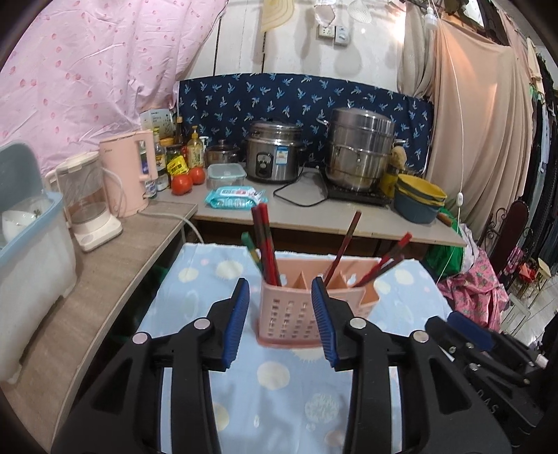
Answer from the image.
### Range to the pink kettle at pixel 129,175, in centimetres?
About 49.3 cm from the camera.

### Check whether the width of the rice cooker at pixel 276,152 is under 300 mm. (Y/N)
Y.

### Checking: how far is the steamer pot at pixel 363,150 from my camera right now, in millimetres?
Maybe 720 mm.

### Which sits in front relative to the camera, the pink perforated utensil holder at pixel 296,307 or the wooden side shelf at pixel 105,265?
The pink perforated utensil holder is the nearer one.

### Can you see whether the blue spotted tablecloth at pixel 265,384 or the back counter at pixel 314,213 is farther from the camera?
The back counter is farther.

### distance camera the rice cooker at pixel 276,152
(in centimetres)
Depth: 82.3 cm.

